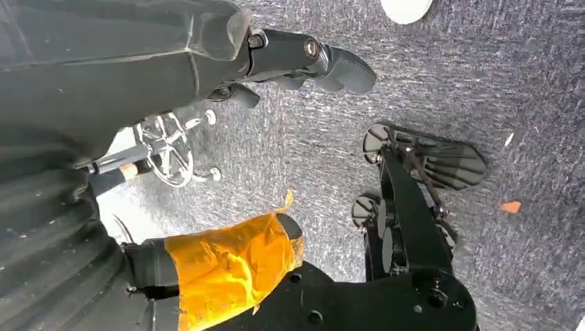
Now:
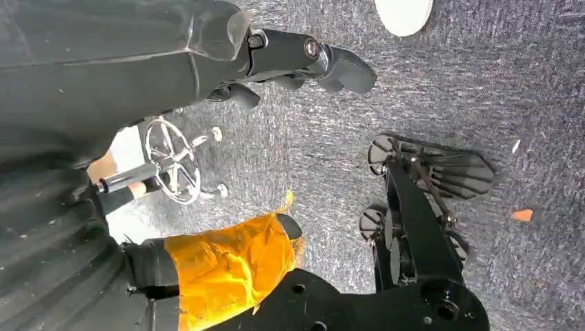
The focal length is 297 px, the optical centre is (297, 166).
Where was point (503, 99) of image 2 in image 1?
[500, 92]
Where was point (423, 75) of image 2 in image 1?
[422, 65]
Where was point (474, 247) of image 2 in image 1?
[463, 237]
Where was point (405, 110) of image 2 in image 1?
[402, 100]
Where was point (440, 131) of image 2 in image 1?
[435, 122]
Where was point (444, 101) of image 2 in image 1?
[441, 92]
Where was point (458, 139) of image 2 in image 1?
[453, 131]
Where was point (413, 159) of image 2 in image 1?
[408, 149]
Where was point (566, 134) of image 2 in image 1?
[558, 129]
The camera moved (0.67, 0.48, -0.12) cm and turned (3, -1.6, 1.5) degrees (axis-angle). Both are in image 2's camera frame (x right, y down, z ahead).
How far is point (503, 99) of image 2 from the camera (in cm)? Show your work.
Match in image 1: (500, 92)
Lens distortion: small
Corrected for the turn = (500, 92) rotated by (-3, 1.6, -1.5) degrees = (508, 102)
Disparity in x = 508 − 503 = 5 px, too small to triangulate
Depth ≈ 50.7 cm
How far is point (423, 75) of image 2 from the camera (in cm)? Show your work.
Match in image 1: (422, 65)
Lens distortion: small
Corrected for the turn = (422, 65) rotated by (-3, 1.6, -1.5) degrees = (427, 78)
Disparity in x = 427 − 423 = 4 px, too small to triangulate
Depth ≈ 56.5 cm
